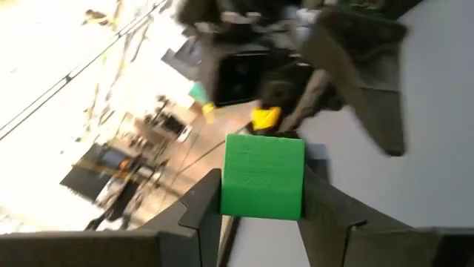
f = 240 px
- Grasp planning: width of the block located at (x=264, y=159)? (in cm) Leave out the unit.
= 3
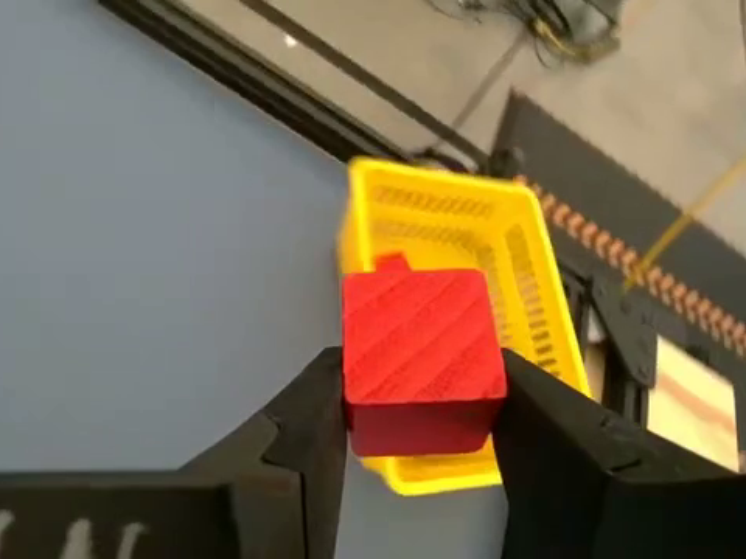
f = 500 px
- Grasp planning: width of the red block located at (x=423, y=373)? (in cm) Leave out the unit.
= 3
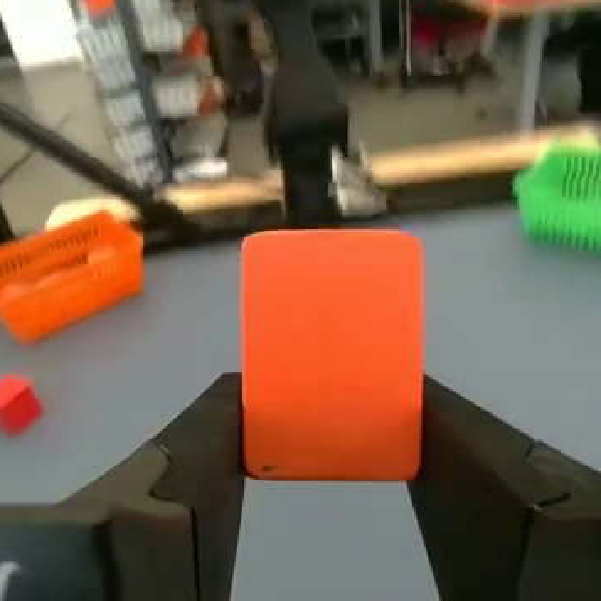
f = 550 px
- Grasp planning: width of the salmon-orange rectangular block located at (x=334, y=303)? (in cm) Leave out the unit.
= 3
